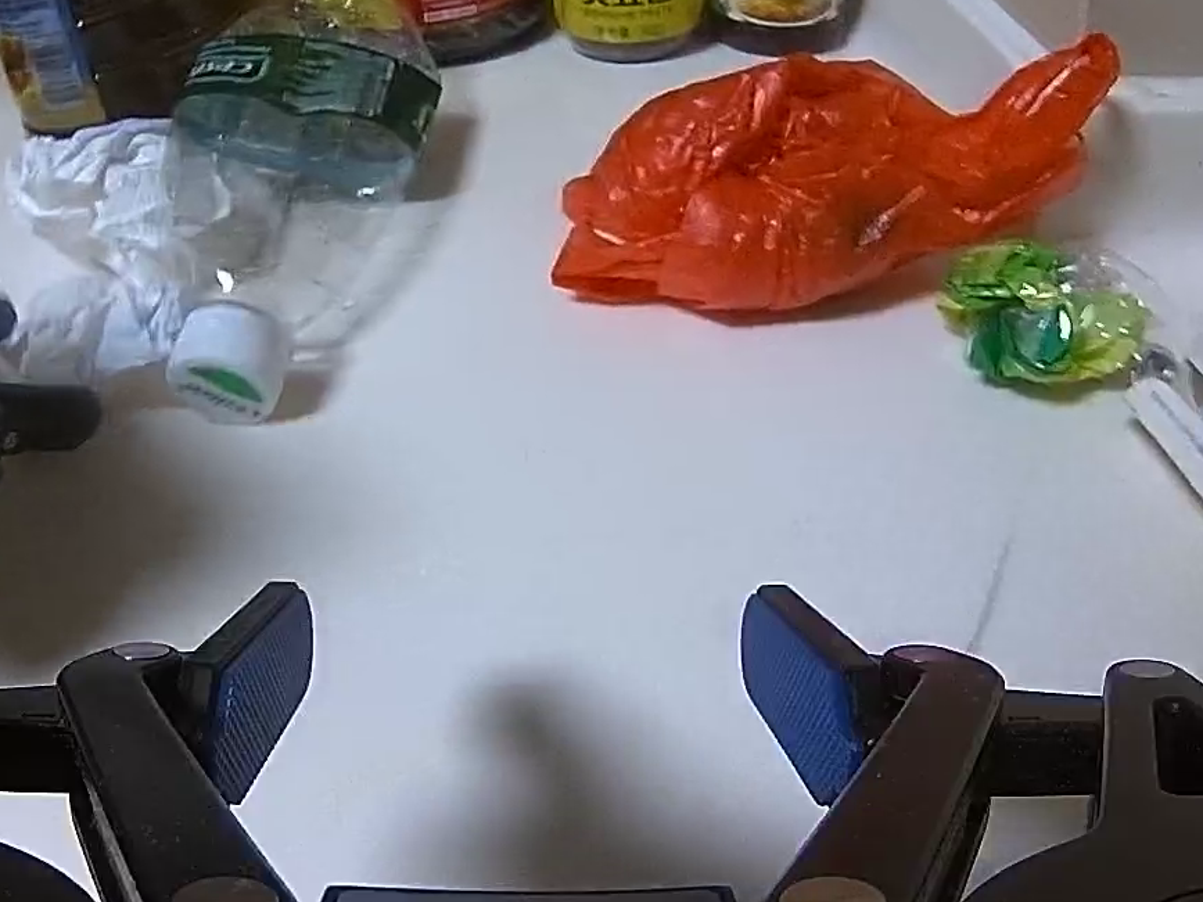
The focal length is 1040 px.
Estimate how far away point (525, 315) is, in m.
0.31
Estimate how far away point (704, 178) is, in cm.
27.2
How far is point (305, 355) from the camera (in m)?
0.30
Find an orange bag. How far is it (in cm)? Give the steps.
Pixel: (787, 182)
Edge pixels: (827, 61), (844, 291)
Size in the image = √((844 − 827)² + (291 − 61)²) = 231 px
Actual size ≈ 6.4 cm
Distance = focal length × actual size ÷ size in the image = 1040 × 6.4 ÷ 231 = 28.8 cm
